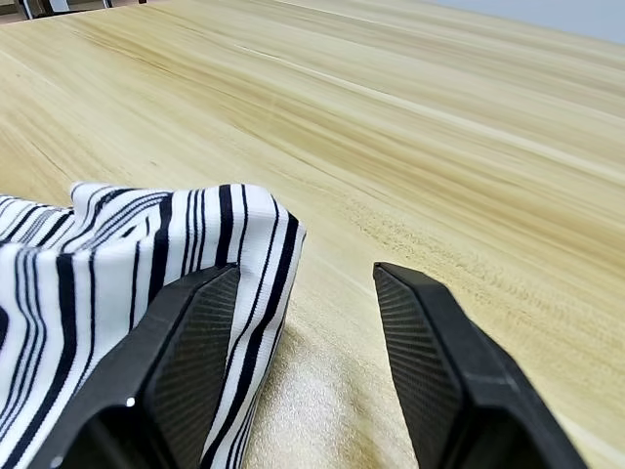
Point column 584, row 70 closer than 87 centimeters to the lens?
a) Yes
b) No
a

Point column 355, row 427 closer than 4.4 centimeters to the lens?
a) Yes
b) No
b

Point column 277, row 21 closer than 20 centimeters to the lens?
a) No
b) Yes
a

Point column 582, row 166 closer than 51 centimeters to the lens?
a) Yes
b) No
a

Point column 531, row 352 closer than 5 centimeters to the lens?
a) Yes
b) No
b

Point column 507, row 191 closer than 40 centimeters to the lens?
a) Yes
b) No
a

